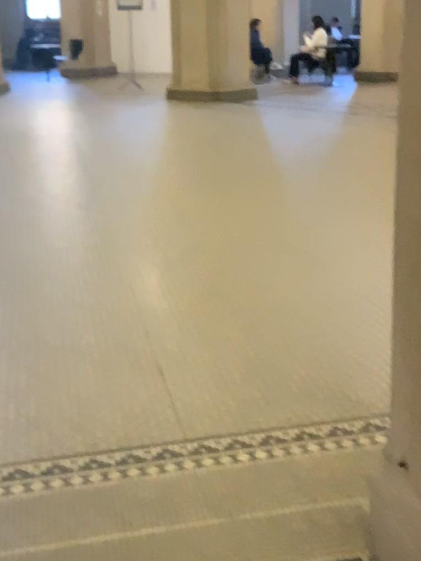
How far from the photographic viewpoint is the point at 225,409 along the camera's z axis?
343cm

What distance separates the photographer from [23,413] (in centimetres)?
343

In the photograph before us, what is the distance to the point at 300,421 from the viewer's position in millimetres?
3318

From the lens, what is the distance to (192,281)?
489cm

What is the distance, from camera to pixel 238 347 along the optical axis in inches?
158

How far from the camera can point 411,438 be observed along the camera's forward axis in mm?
2241

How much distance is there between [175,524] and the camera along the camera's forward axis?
2.71 meters

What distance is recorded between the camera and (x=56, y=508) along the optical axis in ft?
9.22

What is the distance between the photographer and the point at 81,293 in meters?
4.74
